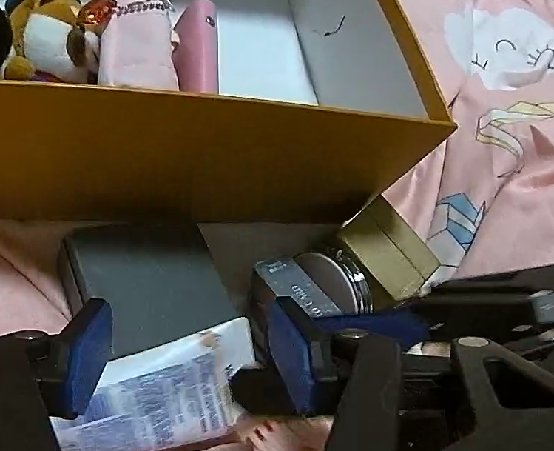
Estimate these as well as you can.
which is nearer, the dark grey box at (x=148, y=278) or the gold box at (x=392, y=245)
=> The dark grey box
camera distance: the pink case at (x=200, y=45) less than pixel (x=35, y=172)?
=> No
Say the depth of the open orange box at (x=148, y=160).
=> Roughly 24.5 cm
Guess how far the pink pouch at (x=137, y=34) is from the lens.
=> Roughly 25.5 cm
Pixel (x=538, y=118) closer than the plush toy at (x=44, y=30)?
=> No
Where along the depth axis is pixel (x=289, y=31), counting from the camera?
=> Roughly 41.0 cm
